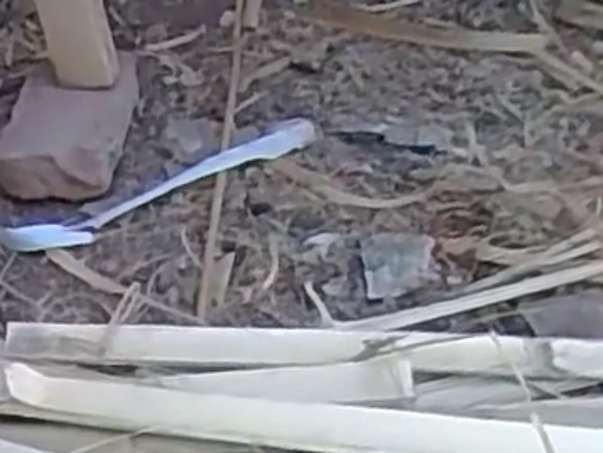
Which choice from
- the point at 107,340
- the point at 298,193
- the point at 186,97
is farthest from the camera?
the point at 186,97

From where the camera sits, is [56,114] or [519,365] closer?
[519,365]

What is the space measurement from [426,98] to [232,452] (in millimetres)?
470

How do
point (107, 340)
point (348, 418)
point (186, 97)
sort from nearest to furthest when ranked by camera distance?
1. point (348, 418)
2. point (107, 340)
3. point (186, 97)

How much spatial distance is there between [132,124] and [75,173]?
0.101m

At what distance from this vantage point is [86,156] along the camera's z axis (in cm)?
81.6

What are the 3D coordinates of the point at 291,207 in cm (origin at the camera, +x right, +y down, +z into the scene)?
(-0.9, -1.5, 81.1)

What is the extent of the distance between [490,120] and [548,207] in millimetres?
143

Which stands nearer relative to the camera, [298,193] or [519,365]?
[519,365]

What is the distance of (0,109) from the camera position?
92.2cm

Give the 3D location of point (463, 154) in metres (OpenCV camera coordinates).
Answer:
(0.126, -0.057, 0.863)

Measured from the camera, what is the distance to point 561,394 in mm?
653

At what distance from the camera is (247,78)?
968mm

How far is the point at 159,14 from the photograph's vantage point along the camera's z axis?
3.541ft

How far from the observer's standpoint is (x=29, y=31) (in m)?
1.050

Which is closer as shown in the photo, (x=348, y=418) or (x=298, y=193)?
(x=348, y=418)

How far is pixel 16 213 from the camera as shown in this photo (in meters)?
0.815

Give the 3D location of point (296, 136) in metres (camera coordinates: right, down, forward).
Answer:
(-0.005, -0.073, 0.866)

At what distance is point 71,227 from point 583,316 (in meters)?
0.366

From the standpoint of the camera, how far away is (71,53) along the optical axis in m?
0.867

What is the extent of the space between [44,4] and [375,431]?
466 millimetres

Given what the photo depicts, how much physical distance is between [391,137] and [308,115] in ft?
0.249

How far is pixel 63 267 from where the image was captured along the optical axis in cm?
76.3
